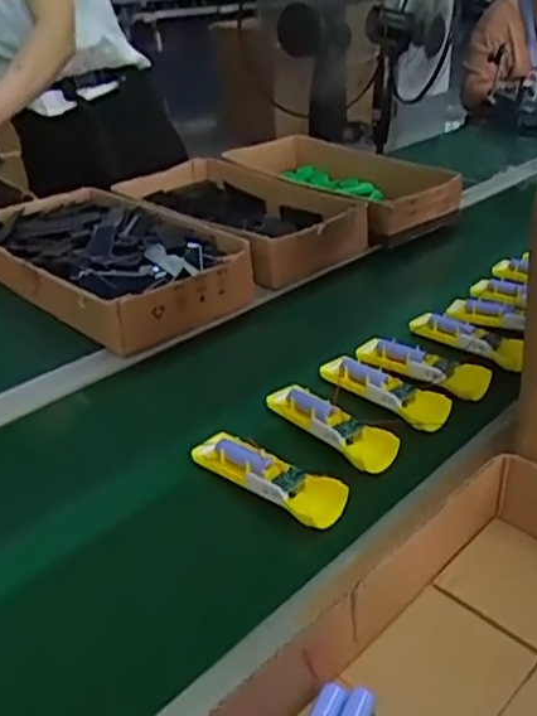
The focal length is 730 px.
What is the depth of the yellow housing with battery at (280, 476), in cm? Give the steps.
Edges: (193, 448), (343, 512)
Real size ≈ 15.3 cm
Size in pixels = √((343 - 193)² + (512 - 448)²) = 163 px
Depth = focal length · real size / size in pixels = 730 · 15.3 / 163 = 68.5 cm
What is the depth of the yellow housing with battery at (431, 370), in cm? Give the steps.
Edges: (357, 347), (488, 390)
Real size ≈ 16.0 cm
Size in pixels = √((488 - 357)² + (390 - 347)²) = 138 px
Depth = focal length · real size / size in pixels = 730 · 16.0 / 138 = 84.6 cm
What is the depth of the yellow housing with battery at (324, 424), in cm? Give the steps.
Edges: (266, 396), (394, 461)
Real size ≈ 14.9 cm
Size in pixels = √((394 - 266)² + (461 - 396)²) = 144 px
Depth = focal length · real size / size in pixels = 730 · 14.9 / 144 = 75.5 cm
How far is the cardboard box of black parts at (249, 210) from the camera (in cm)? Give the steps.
Edges: (115, 184), (356, 255)
Real size ≈ 41.0 cm
Size in pixels = √((356 - 115)² + (255 - 184)²) = 251 px
Depth = focal length · real size / size in pixels = 730 · 41.0 / 251 = 119.2 cm
